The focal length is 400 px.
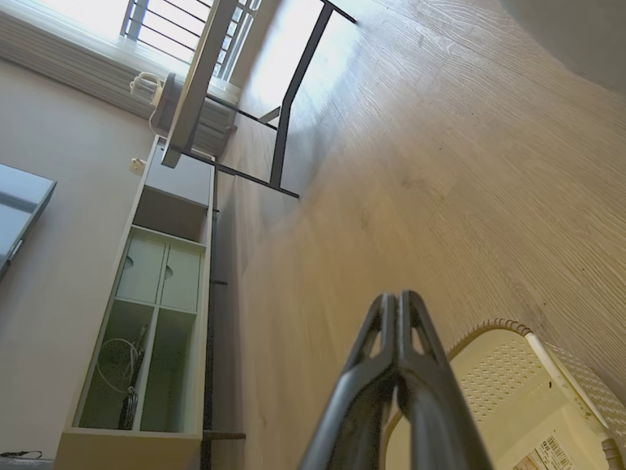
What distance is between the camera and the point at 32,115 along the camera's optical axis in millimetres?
2716

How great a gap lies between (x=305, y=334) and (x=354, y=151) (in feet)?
1.825

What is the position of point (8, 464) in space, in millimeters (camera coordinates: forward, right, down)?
(1323, -889, 678)

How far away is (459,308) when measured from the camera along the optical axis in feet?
2.106

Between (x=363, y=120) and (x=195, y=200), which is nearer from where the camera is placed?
(x=363, y=120)

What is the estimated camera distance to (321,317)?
43.69 inches

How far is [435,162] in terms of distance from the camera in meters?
0.819

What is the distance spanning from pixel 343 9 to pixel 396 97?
880 millimetres

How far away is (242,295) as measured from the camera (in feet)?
6.111

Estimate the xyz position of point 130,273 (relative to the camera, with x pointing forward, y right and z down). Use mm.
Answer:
(1691, -686, 148)

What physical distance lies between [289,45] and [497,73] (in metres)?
1.916

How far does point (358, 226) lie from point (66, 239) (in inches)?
64.03

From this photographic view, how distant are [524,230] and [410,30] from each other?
78.4 centimetres

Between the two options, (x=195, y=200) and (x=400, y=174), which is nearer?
(x=400, y=174)

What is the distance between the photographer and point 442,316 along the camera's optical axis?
673 millimetres

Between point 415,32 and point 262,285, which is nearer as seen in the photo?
point 415,32

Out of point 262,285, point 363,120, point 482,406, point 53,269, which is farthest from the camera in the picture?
point 53,269

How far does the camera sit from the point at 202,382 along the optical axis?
1.455m

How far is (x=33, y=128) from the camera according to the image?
263.3 cm

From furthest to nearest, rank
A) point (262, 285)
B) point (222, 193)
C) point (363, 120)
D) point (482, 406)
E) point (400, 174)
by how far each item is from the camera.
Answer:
1. point (222, 193)
2. point (262, 285)
3. point (363, 120)
4. point (400, 174)
5. point (482, 406)

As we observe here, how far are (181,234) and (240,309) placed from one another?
683mm

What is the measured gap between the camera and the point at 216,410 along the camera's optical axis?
1.781 m

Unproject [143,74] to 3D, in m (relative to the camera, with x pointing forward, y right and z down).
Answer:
(2.943, -1.113, -1.080)
